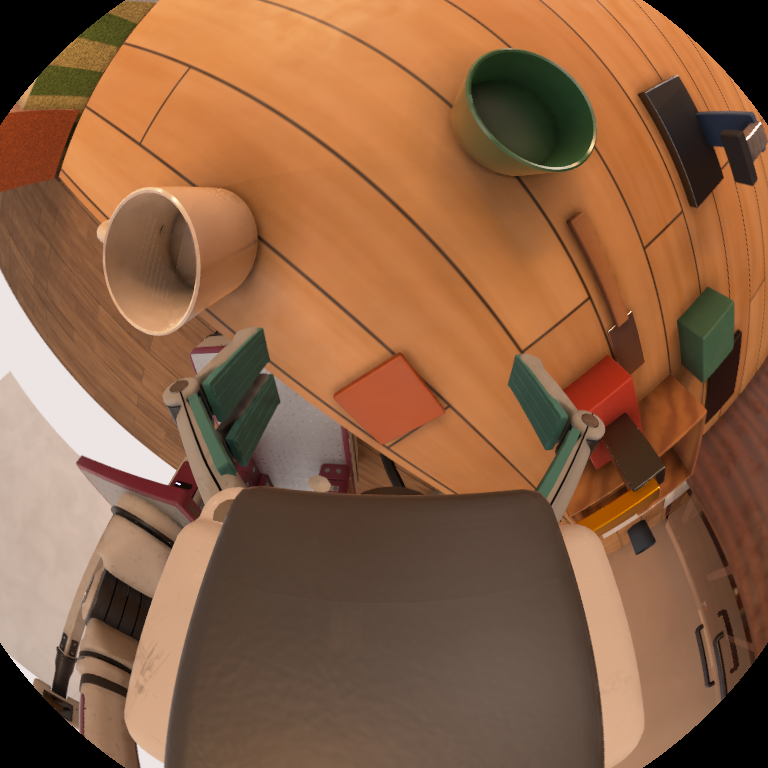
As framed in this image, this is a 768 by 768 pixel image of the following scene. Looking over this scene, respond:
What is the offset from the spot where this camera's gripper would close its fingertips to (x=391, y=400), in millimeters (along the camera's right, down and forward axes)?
(3, 22, 104)

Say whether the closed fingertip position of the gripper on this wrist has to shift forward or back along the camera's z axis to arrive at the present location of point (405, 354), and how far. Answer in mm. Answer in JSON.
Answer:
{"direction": "forward", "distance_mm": 88}

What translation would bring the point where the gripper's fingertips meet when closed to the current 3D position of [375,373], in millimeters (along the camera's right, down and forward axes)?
(-10, 0, 89)

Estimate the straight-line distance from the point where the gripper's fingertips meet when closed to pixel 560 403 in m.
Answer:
0.08

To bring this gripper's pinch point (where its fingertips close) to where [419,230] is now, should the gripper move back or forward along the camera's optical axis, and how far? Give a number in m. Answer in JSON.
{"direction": "forward", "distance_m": 0.034}

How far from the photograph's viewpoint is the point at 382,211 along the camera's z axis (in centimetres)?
16.0

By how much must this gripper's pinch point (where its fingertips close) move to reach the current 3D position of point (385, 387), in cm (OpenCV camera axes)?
(-0.3, 1.1, 9.7)

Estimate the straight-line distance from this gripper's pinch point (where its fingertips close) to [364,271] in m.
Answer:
0.09

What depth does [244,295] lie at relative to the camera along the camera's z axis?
7.62 inches

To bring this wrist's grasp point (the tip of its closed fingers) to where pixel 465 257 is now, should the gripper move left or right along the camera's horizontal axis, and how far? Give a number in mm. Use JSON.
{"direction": "right", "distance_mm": 53}

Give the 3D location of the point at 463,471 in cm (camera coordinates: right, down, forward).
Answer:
(9.2, 10.1, 30.2)

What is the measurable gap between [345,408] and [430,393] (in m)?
0.07

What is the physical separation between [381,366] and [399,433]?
0.07 meters

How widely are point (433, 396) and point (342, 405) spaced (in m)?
0.08

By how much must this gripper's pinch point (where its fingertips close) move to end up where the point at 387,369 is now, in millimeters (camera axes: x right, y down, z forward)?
(-1, -3, 87)

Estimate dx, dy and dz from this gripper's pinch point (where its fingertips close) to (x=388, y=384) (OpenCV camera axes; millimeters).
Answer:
(0, 9, 95)

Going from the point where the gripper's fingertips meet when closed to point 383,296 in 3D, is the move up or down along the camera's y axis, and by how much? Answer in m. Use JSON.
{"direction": "up", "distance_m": 0.055}

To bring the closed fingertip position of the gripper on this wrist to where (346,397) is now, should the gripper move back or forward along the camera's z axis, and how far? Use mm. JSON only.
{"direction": "forward", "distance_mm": 104}

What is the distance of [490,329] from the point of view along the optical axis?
205mm

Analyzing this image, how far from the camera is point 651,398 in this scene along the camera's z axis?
22.6 cm
